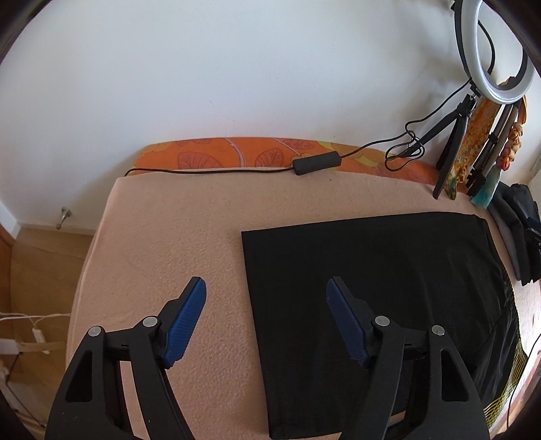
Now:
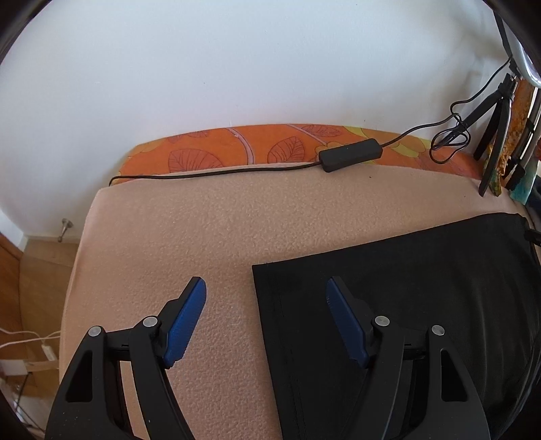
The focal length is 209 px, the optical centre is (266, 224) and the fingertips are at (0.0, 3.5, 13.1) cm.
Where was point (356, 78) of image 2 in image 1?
[328, 103]
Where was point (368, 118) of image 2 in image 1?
[337, 135]
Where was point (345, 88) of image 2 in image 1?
[319, 111]
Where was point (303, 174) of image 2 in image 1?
[280, 176]
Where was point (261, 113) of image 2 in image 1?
[252, 127]
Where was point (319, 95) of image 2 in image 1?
[298, 116]
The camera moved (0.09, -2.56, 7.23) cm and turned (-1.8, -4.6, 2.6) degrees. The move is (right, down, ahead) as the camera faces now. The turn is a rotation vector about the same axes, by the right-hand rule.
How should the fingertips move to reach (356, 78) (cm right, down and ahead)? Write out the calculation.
Match in image 1: (328, 103)
Lens distortion: too large to triangulate
Depth by eye: about 18.6 cm
Right of the camera: about 10.7 cm
Down from the camera: about -17.5 cm
From the fingertips = (right, down, depth) - fingertips = (10.7, -17.5, 18.6) - (0.0, 3.5, 13.1) = (10.7, -21.0, 5.5) cm
Between the fingers? no
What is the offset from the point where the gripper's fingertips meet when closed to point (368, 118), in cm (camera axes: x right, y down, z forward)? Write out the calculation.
Match in image 1: (337, 135)
Lens distortion: too large to triangulate
Depth by eye: about 23.3 cm
Right of the camera: about 13.8 cm
Down from the camera: about -14.5 cm
From the fingertips = (right, down, depth) - fingertips = (13.8, -14.5, 23.3) - (0.0, 3.5, 13.1) = (13.8, -18.0, 10.2) cm
Between the fingers? no
